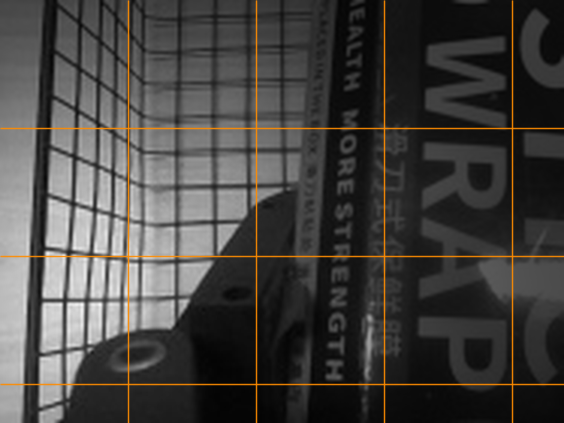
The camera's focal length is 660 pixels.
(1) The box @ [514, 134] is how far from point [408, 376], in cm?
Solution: ~3.2 centimeters
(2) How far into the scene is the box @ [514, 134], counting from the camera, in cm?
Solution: ~7.9 centimeters
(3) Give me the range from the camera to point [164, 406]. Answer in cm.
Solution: ~6.5 centimeters
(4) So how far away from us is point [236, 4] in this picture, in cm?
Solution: ~25.9 centimeters
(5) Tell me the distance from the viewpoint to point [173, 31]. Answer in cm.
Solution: ~26.0 centimeters
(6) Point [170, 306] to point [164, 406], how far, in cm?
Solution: ~18.5 centimeters
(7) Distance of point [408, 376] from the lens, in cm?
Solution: ~7.2 centimeters
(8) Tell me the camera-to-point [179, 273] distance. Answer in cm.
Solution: ~24.8 centimeters
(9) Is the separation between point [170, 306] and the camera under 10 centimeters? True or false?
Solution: false
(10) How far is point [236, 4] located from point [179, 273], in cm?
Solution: ~10.4 centimeters
